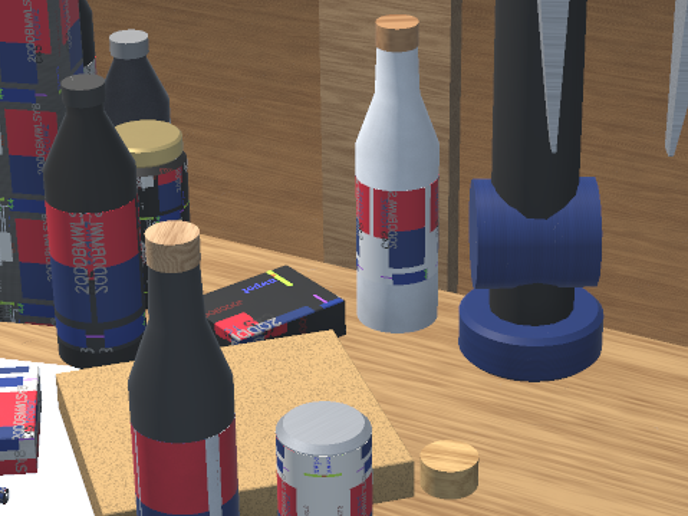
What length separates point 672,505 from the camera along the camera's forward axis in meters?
1.231

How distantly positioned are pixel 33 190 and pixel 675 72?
1.889ft

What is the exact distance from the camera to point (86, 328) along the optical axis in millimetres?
1365

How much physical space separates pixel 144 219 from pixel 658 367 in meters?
0.385

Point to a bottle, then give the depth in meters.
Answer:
(94, 233), 1.330 meters

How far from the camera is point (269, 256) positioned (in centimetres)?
154.2

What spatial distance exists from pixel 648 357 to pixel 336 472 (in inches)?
16.12

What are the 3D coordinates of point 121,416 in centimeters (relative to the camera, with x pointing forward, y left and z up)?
(127.3, 14.6, -10.4)

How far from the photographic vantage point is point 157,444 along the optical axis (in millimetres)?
1085

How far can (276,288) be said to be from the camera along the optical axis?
1.431 metres

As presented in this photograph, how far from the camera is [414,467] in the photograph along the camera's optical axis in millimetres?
1226

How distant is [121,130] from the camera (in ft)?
4.705

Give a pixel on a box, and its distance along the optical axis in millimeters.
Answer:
(273,308), 1403 millimeters

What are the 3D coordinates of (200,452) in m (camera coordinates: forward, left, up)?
(1.087, 0.080, -0.108)

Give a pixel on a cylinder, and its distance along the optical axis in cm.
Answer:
(448, 469), 123.1 cm

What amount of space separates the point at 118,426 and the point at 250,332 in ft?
0.485

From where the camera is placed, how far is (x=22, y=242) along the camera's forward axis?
4.641 ft
